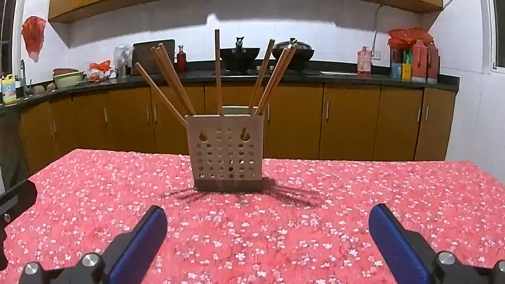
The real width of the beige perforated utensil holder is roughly 13 cm.
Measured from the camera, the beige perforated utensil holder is 41 cm away.
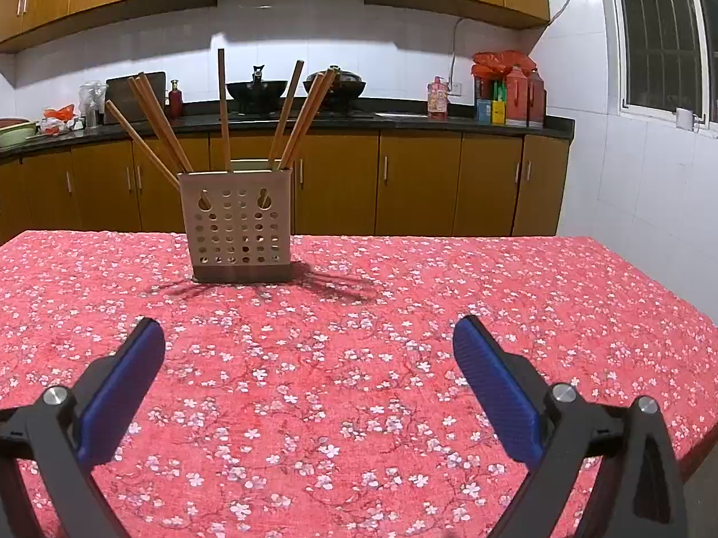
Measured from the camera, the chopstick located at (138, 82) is 31 cm away.
